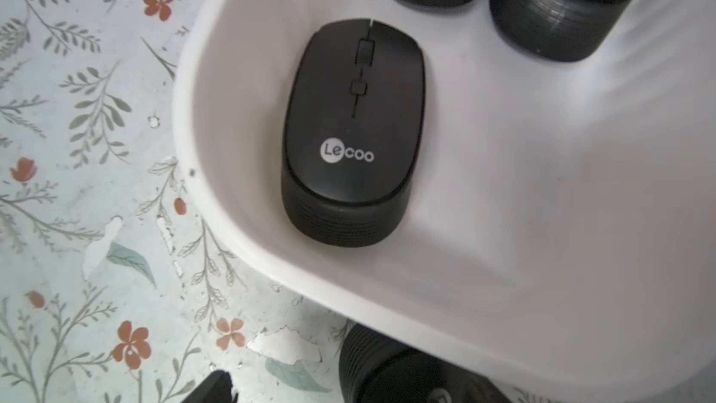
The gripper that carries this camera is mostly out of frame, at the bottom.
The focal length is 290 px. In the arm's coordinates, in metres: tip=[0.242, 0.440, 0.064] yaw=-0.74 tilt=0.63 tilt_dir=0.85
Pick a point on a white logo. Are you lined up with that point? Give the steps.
White logo: pixel (332, 149)
Spot straight below the gripper: (349, 376)
Gap right in the image ≈ -0.007 m
Gap up in the image ≈ 0.080 m
Image right, in the arm's axes = (cos(yaw), sin(yaw)) = (cos(-0.74), sin(-0.74)) = (0.738, -0.674)
Image up, in the arm's axes = (-sin(yaw), cos(yaw)) = (0.674, 0.738)
Move = gap right × image right + gap up × image up = -0.007 × (0.738, -0.674) + 0.080 × (0.674, 0.738) = (0.049, 0.064) m
Target = tip + move = (0.242, 0.440) + (0.049, 0.064) = (0.291, 0.504) m
Length of the move = √(0.049² + 0.064²) = 0.081 m
Lined up (within 0.02 m)? 0.081 ≥ 0.02, so no
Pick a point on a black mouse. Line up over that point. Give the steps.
Black mouse: pixel (352, 133)
Spot straight below the gripper: (349, 376)
Gap right in the image ≈ 0.001 m
Gap up in the image ≈ 0.086 m
Image right, in the arm's axes = (cos(yaw), sin(yaw)) = (cos(-0.74), sin(-0.74)) = (0.738, -0.674)
Image up, in the arm's axes = (-sin(yaw), cos(yaw)) = (0.674, 0.738)
Move = gap right × image right + gap up × image up = 0.001 × (0.738, -0.674) + 0.086 × (0.674, 0.738) = (0.059, 0.063) m
Target = tip + move = (0.242, 0.440) + (0.059, 0.063) = (0.301, 0.503) m
Length of the move = √(0.059² + 0.063²) = 0.086 m
Already lined up (within 0.02 m)? 0.086 ≥ 0.02, so no
